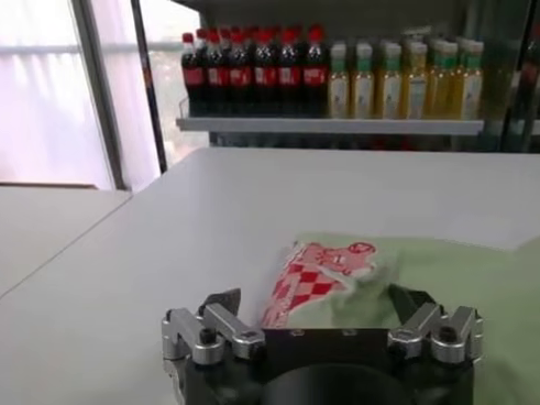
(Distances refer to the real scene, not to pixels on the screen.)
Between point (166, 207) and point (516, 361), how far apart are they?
0.334 meters

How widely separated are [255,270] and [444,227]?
18.4cm

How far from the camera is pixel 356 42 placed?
110.9 cm

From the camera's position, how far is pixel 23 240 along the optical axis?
350 mm

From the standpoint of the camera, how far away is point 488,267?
0.264 m

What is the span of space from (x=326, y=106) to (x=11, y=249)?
2.894ft

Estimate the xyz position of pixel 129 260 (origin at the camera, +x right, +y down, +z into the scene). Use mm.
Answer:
(-117, 49, 312)

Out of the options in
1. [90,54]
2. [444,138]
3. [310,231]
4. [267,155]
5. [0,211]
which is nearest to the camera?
[310,231]

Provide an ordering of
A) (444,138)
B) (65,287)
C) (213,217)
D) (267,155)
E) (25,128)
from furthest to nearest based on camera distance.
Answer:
1. (25,128)
2. (444,138)
3. (267,155)
4. (213,217)
5. (65,287)

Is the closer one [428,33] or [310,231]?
[310,231]

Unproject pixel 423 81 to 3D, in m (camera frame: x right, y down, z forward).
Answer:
(0.421, -0.328, 0.965)

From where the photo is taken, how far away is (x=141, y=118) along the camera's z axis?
1.897m

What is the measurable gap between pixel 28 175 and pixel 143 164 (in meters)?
0.749

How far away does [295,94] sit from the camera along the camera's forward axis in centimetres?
104.8

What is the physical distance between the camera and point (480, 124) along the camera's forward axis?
0.954 m

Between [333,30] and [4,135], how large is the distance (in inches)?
75.16

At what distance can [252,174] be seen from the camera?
0.471 meters

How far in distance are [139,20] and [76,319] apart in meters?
0.896

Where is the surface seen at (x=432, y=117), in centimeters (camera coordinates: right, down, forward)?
(46.4, -24.2, 100.5)

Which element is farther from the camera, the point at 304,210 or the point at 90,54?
the point at 90,54

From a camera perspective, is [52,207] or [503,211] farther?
[52,207]

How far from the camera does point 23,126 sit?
2.068m

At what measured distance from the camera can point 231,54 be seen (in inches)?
40.92
